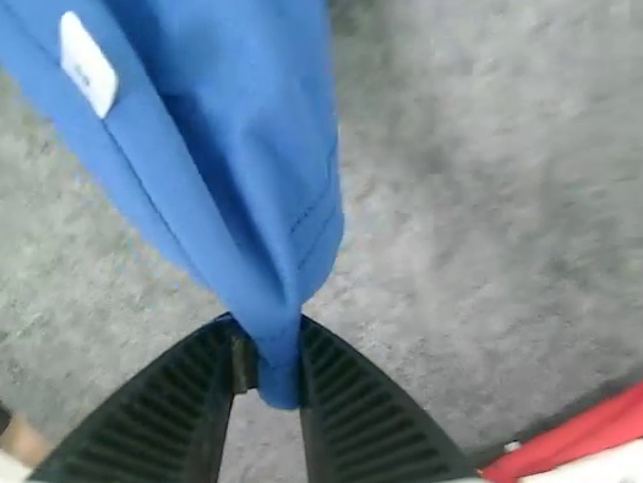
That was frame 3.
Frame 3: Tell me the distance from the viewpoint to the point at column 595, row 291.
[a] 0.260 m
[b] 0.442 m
a
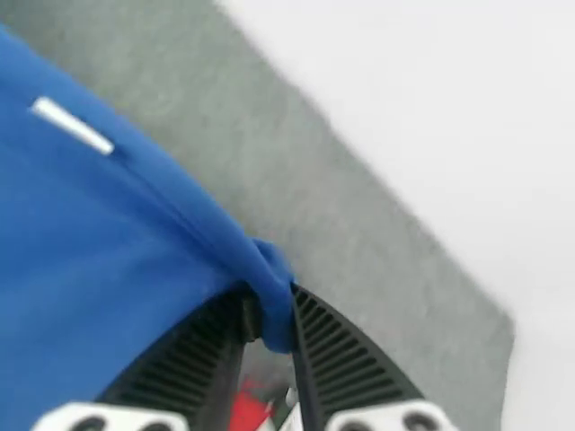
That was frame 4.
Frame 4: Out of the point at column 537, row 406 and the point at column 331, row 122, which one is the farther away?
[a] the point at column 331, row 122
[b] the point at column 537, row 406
b
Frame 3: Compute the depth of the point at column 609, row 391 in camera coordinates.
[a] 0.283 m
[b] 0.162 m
a
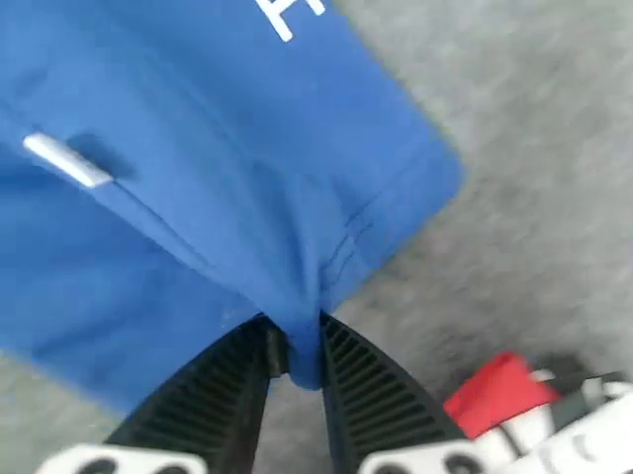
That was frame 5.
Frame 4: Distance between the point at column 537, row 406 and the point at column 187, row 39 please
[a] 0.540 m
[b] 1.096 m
a
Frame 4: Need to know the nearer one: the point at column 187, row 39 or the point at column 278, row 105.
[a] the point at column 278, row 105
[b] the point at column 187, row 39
b
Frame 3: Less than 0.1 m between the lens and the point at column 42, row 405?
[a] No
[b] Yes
a
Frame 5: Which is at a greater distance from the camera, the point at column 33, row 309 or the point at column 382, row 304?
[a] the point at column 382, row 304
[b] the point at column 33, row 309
a
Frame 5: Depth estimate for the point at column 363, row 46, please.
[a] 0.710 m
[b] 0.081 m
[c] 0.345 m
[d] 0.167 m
d
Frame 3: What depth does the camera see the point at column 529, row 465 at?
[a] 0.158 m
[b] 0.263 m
b
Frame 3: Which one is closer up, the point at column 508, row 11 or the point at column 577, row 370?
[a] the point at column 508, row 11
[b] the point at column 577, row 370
a
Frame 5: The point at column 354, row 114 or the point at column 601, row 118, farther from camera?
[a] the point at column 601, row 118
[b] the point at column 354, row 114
a
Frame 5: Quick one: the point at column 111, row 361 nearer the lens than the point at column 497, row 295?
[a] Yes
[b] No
a
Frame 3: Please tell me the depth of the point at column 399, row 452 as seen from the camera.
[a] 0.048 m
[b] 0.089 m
b
